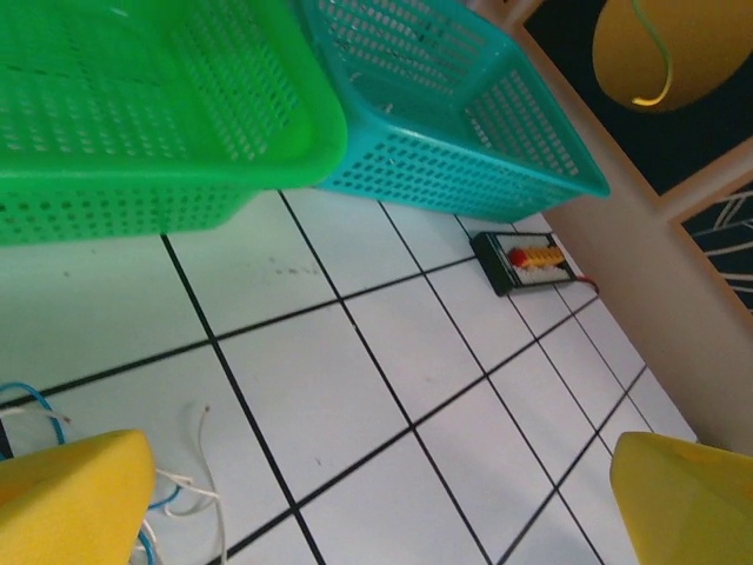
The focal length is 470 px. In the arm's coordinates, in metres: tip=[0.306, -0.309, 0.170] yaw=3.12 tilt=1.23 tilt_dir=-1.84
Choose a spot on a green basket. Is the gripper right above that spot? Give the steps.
Green basket: at (153, 112)
Going straight down, the gripper lands at: (162, 564)
Error right in the image ≈ -0.084 m
Error up in the image ≈ 0.257 m
Image right, in the arm's axes = (cos(yaw), sin(yaw)) = (cos(3.12), sin(3.12)) = (-1.000, 0.022)
Image up, in the arm's axes = (-sin(yaw), cos(yaw)) = (-0.022, -1.000)
Move = error right × image right + error up × image up = -0.084 × (-1.000, 0.022) + 0.257 × (-0.022, -1.000) = (0.078, -0.259) m
New position = tip + move = (0.306, -0.309) + (0.078, -0.259) = (0.384, -0.568) m
Length of the move = √(0.078² + (-0.259)²) = 0.270 m
Lined up (within 0.02 m)? 0.270 ≥ 0.02, so no
